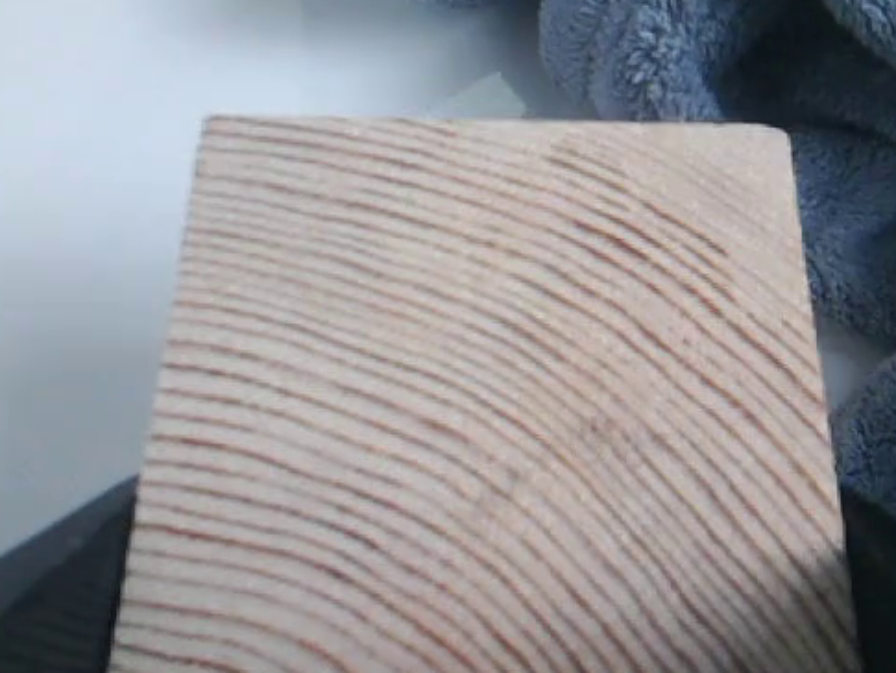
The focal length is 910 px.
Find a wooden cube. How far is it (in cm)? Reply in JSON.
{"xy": [477, 448], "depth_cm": 9.1}
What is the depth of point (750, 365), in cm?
9.6
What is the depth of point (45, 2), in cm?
20.1
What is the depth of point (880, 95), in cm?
17.2
